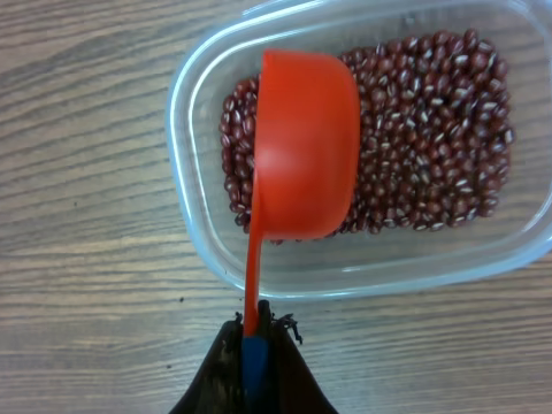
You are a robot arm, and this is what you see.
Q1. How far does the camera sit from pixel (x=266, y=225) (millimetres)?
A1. 108mm

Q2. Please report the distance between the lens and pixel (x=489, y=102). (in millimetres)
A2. 169mm

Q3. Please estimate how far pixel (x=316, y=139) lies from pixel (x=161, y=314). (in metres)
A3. 0.190m

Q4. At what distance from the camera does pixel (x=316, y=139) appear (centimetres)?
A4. 9.9cm

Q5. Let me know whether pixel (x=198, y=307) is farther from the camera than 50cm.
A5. Nope

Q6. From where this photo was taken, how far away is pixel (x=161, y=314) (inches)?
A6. 9.6in

